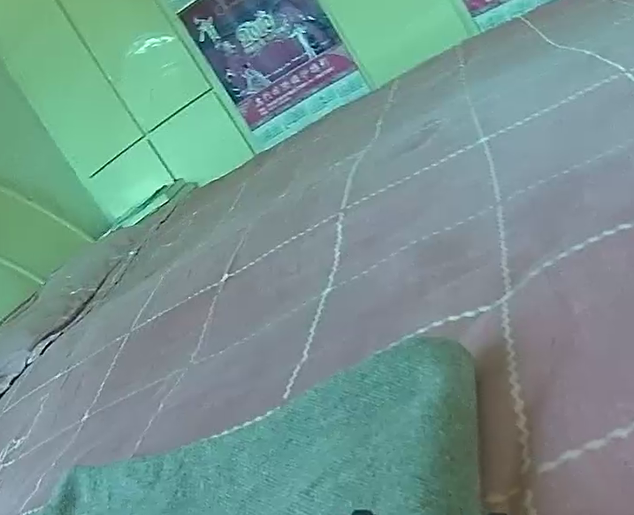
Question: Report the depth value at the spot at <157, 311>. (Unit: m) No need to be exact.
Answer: Roughly 0.76 m

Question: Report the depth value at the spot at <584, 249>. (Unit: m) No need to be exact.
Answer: Roughly 0.32 m

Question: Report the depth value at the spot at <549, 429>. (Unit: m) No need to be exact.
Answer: Roughly 0.21 m

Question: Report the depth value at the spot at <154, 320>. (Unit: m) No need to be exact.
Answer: Roughly 0.73 m

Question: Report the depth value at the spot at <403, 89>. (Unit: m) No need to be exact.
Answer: Roughly 1.15 m

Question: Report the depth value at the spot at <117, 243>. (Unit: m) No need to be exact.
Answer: Roughly 1.46 m

